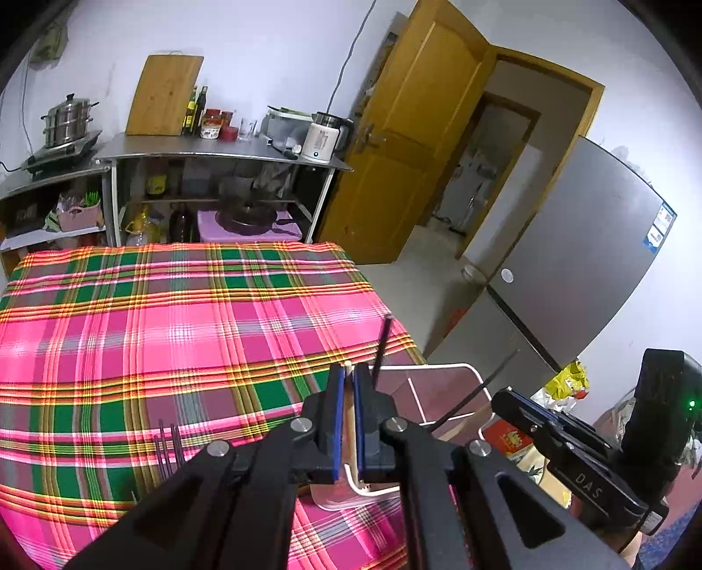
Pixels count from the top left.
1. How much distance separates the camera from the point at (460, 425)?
232 millimetres
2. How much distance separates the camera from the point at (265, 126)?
1198 millimetres
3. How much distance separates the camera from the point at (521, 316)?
896 millimetres
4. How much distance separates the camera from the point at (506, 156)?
2585 millimetres
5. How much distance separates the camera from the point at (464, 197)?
3387 millimetres
